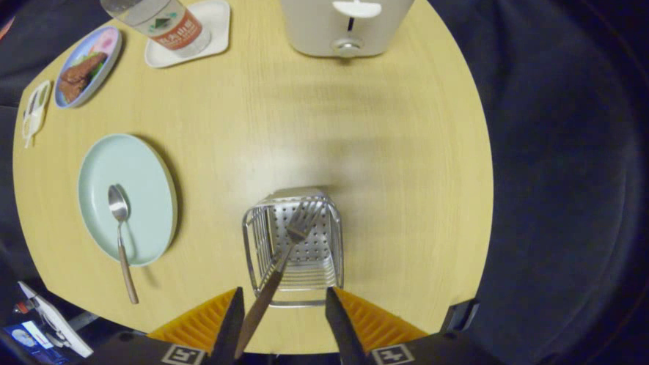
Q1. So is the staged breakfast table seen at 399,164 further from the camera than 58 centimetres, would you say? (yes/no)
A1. No

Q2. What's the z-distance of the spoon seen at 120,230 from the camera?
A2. Estimated at 22.4 centimetres.

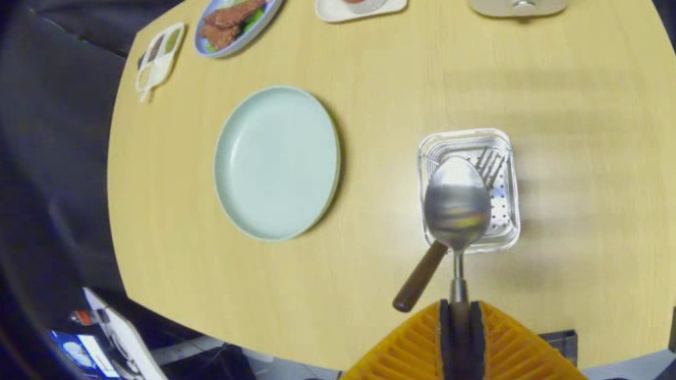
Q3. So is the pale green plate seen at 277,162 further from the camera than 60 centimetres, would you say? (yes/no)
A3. No

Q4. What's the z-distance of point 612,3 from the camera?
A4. Estimated at 22.9 centimetres.

